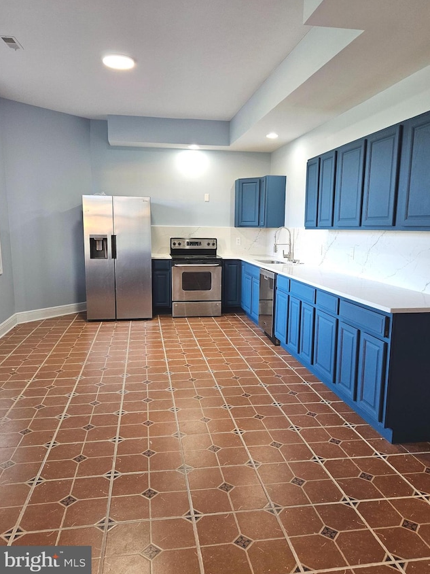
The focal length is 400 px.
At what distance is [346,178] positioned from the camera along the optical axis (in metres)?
3.49

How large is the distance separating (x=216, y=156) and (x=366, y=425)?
468 cm

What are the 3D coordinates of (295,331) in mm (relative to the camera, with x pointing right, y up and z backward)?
(756, -416, -3776)

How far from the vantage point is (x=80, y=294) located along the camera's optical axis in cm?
594

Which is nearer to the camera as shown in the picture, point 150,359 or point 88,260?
point 150,359

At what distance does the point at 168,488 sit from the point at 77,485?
1.51 feet

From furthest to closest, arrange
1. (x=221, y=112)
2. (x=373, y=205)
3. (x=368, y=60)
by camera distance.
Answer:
(x=221, y=112) > (x=373, y=205) > (x=368, y=60)

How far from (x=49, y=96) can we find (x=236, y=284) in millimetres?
3334

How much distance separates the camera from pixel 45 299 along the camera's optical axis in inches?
218

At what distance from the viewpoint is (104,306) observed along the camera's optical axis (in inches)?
213

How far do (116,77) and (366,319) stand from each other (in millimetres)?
3284

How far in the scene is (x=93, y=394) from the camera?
3.08 m

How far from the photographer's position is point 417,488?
2011 mm

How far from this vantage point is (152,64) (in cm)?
363

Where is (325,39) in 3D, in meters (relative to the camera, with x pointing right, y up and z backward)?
(0.73, 1.64, -2.68)

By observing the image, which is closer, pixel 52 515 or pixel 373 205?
pixel 52 515

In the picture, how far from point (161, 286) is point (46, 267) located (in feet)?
5.14

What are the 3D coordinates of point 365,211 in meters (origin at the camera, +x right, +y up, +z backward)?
(1.19, 0.60, -3.21)

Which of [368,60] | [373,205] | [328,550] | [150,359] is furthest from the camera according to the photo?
[150,359]

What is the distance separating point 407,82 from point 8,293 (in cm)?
469

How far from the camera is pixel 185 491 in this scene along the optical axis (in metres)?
1.97

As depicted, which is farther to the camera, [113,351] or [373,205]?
[113,351]

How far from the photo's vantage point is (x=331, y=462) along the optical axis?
223cm
